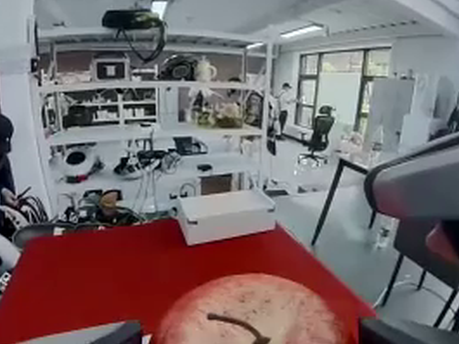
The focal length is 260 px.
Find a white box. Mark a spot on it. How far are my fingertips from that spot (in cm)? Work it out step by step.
Where the fingertips would meet: pixel (268, 315), depth ≈ 11.0 cm
White box: pixel (226, 215), depth ≈ 64.7 cm
Forward = object depth - fingertip depth = 64.7 - 11.0 = 53.7 cm
Right of the fingertips ≈ -6.9 cm
Down from the fingertips ≈ -0.4 cm
Total distance = sqrt(forward^2 + right^2 + down^2) = sqrt(53.7^2 + (-6.9)^2 + (-0.4)^2) = 54.1 cm
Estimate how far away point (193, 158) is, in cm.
279.6
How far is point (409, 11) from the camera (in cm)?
261.8
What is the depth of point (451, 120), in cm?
330.1
